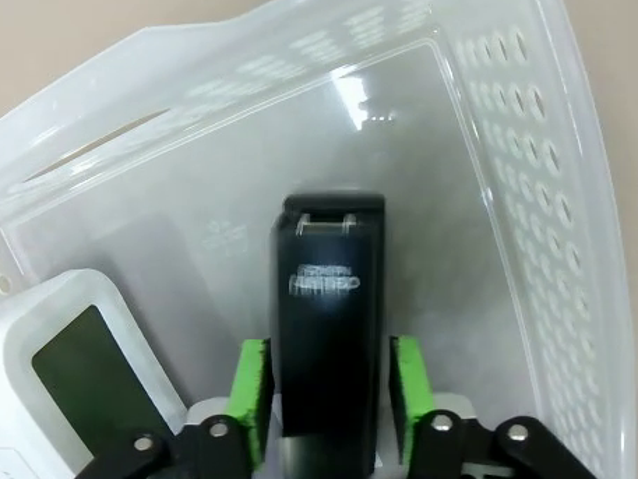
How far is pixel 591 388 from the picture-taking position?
0.392 ft

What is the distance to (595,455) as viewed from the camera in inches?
5.02

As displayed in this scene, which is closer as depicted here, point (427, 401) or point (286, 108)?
point (427, 401)

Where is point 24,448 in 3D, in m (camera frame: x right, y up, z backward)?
(-0.093, -0.068, -0.132)

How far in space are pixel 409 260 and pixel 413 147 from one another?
0.040 meters

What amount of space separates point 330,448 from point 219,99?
113mm

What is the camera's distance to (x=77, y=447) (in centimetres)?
13.7

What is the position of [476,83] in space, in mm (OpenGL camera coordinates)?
(46, 45, -138)

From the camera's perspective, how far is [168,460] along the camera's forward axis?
0.106 m

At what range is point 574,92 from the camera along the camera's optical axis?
0.271 feet

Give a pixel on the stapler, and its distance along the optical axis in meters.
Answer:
[331, 331], 0.131 meters

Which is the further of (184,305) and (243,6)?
(184,305)

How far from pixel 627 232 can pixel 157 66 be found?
0.167m

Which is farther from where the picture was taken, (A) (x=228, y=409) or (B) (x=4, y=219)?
(B) (x=4, y=219)

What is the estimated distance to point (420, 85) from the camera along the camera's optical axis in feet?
0.506

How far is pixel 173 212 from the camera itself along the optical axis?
0.582ft

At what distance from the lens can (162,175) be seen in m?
0.173

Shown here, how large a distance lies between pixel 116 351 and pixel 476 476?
0.427ft
